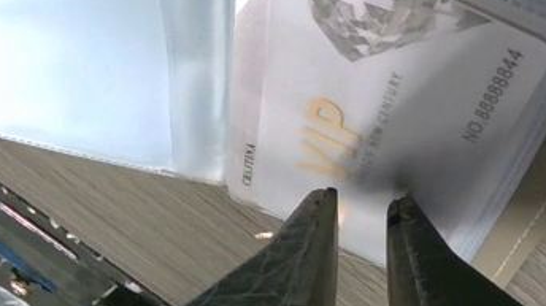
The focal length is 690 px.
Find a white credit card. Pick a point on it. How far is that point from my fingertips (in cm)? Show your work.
Where the fingertips would meet: pixel (360, 207), depth ≈ 14.9 cm
White credit card: pixel (389, 76), depth ≈ 12.1 cm
Forward = object depth - fingertip depth = 12.1 - 14.9 = -2.8 cm
Right of the fingertips ≈ 0.6 cm
Down from the fingertips ≈ -2.6 cm
Distance = sqrt(forward^2 + right^2 + down^2) = sqrt((-2.8)^2 + 0.6^2 + (-2.6)^2) = 3.9 cm
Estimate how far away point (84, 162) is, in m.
0.218
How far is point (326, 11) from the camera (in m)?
0.117
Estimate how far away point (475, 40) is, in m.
0.110
